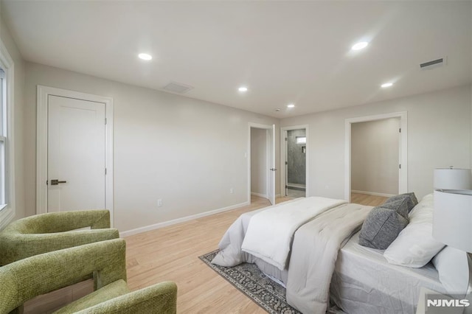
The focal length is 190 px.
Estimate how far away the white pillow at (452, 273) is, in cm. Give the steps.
Edges: (452, 247), (452, 293)
True span ≈ 26.4 cm
Apparent span = 293 − 247 = 46 px
Depth = focal length × true span ÷ apparent span = 190 × 26.4 ÷ 46 = 109.0 cm
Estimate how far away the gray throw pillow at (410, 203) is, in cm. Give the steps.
Edges: (384, 204), (416, 196)
True span ≈ 34.7 cm
Apparent span = √((416 − 384)² + (204 − 196)²) = 33 px
Depth = focal length × true span ÷ apparent span = 190 × 34.7 ÷ 33 = 199.8 cm
